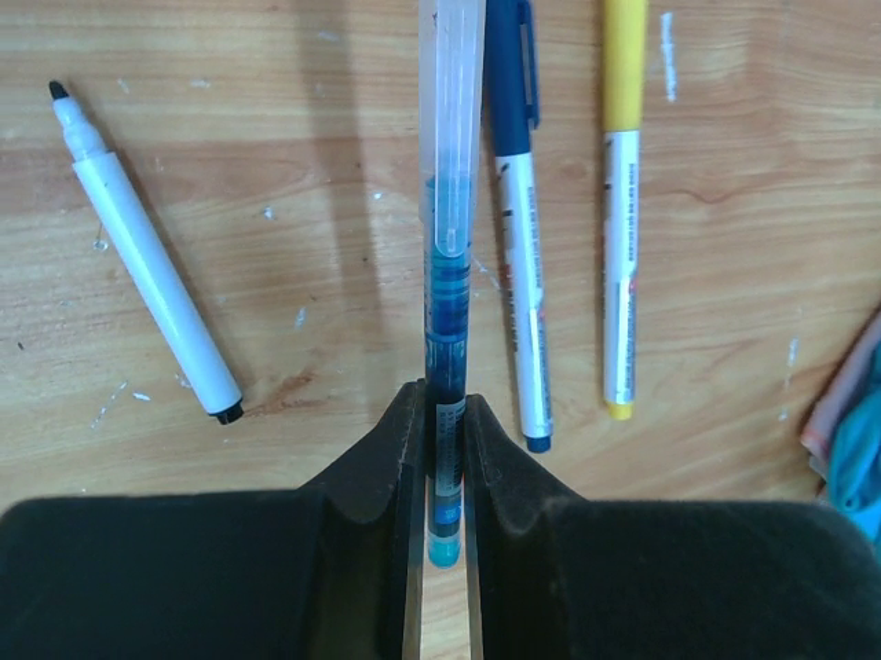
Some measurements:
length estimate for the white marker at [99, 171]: 0.086 metres.
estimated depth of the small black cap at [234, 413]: 0.143 metres.
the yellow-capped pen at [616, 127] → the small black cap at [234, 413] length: 0.137 metres.
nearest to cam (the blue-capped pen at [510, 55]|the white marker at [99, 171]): The white marker.
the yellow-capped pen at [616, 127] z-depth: 0.161 metres.
